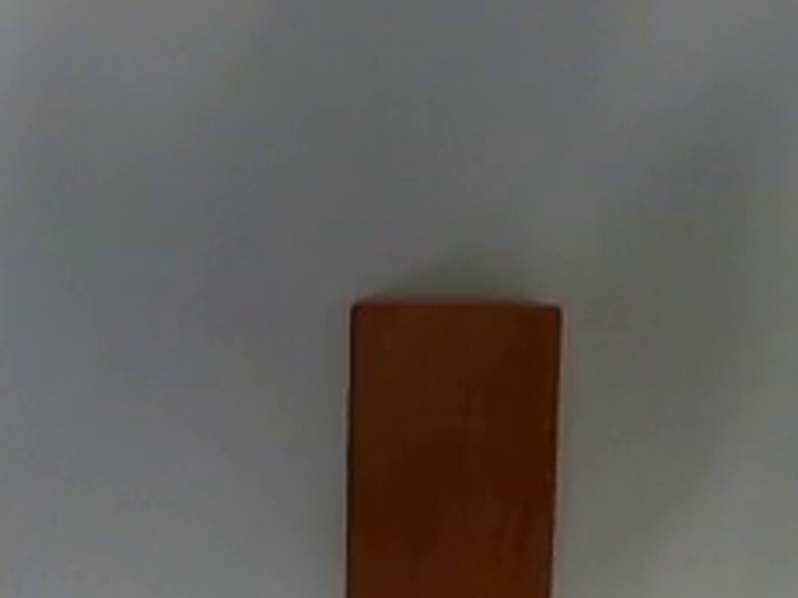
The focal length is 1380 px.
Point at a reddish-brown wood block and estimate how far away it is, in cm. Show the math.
Location: (453, 375)
Edge pixels: (349, 504), (556, 510)
Apparent span = sqrt((556 - 349)^2 + (510 - 504)^2) = 207 px
True span ≈ 2.9 cm
Distance from the camera = focal length * true span / apparent span = 1380 * 2.9 / 207 = 19.3 cm
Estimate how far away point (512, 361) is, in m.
0.19
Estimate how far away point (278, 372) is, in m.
0.22
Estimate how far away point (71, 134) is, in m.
0.22
